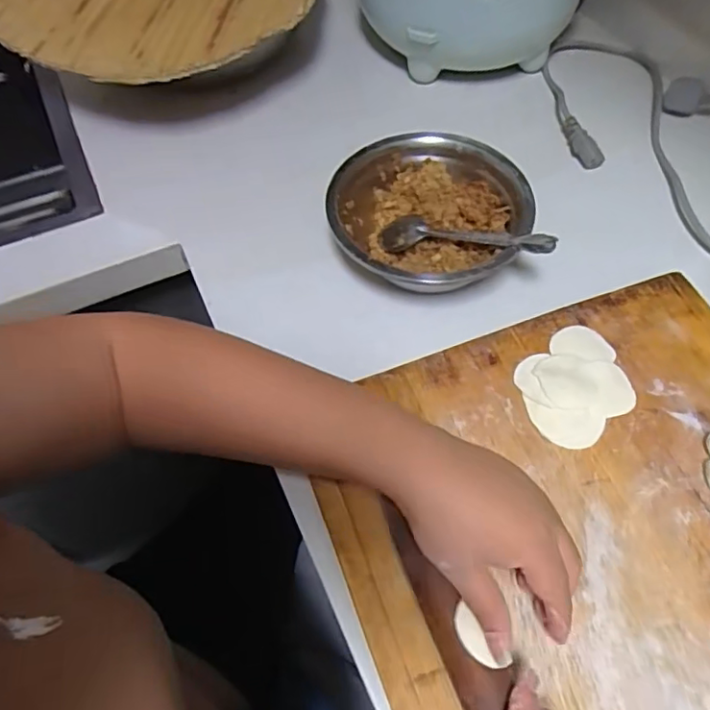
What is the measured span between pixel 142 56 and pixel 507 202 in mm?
358

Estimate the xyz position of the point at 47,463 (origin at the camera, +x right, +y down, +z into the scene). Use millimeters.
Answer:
(-157, 56, 312)

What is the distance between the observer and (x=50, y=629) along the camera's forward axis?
254 millimetres

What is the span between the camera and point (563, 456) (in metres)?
0.400

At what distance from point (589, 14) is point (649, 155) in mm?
258

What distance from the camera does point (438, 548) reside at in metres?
0.299

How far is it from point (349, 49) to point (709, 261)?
48.8cm

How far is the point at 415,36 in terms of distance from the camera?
598 millimetres

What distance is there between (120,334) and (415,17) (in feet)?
1.651

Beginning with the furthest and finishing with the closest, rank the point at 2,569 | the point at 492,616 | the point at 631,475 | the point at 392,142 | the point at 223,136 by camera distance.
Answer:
the point at 223,136 → the point at 392,142 → the point at 631,475 → the point at 492,616 → the point at 2,569

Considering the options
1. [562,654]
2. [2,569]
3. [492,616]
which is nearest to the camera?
[2,569]

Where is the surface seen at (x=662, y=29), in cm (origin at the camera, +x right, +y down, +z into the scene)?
(37.7, -39.8, 67.1)

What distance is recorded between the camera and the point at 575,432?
1.331ft

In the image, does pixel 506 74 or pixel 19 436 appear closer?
pixel 19 436

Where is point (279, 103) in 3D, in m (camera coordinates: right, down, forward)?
(-0.083, -0.285, 0.660)

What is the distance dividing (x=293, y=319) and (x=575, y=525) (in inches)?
11.97

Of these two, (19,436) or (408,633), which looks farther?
(408,633)

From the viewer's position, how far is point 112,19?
58.0cm

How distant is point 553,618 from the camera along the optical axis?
1.016ft

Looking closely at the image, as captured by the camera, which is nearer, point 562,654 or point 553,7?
point 562,654

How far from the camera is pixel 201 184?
25.21 inches

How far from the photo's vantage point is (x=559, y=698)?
0.326m

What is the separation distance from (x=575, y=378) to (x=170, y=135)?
0.503 meters
